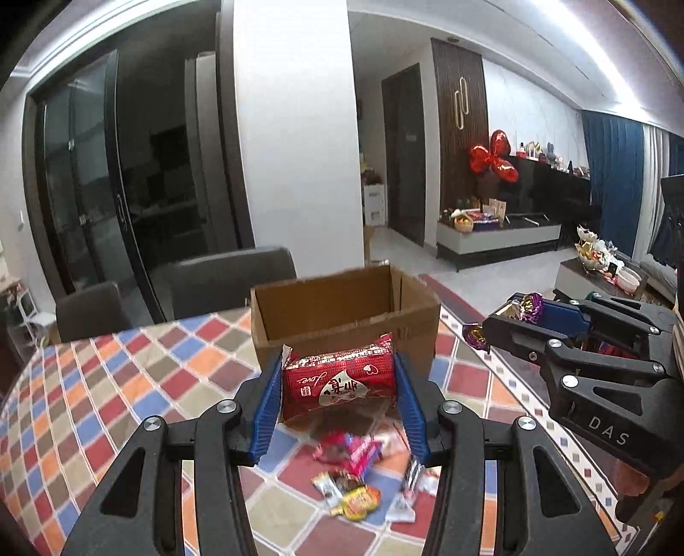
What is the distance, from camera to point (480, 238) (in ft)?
6.99

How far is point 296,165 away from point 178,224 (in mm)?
919

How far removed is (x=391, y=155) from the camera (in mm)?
3051

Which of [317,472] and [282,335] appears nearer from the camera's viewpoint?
[317,472]

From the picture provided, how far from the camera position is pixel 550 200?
2503 millimetres

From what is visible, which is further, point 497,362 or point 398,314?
point 497,362

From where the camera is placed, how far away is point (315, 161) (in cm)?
119.4

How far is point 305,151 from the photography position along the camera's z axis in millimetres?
1156

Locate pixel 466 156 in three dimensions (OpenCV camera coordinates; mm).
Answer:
(1243, -1306, 2101)

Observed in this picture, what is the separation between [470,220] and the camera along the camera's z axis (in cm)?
205.1

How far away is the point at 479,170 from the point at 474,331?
2.63m

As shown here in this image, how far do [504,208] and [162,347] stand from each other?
2.79 meters

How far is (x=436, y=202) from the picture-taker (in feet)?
7.80

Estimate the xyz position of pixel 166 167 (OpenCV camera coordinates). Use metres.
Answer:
(-1.065, -0.763, 1.236)

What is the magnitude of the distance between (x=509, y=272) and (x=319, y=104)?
2224mm

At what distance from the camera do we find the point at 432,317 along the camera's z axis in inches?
12.35

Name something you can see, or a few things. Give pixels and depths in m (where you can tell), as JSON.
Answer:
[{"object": "tablecloth", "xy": [86, 385]}, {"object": "loose snacks", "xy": [361, 502], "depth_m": 0.218}, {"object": "cardboard box", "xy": [346, 323]}, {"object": "glossy red foil-look packet", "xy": [338, 385], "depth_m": 0.102}]

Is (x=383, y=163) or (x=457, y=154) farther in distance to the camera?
(x=383, y=163)
